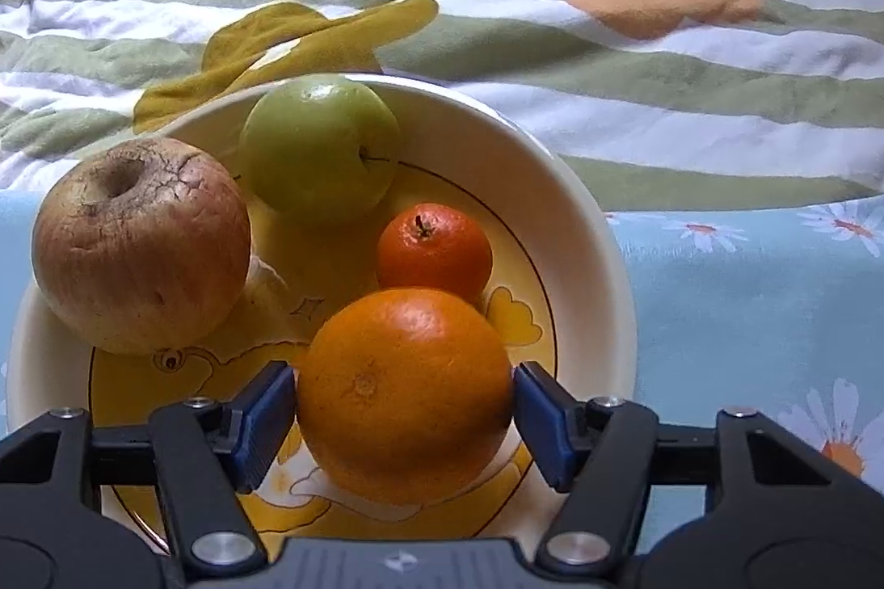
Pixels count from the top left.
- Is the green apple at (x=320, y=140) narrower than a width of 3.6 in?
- yep
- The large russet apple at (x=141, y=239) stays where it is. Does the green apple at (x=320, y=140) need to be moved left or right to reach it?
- left
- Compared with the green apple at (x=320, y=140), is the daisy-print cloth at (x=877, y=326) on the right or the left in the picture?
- right
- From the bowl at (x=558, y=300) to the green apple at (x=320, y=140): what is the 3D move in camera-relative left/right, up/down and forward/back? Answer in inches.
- left by 3.0 in; up by 2.0 in; forward by 0.1 in
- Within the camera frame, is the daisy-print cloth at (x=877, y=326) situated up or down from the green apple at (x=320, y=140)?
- down
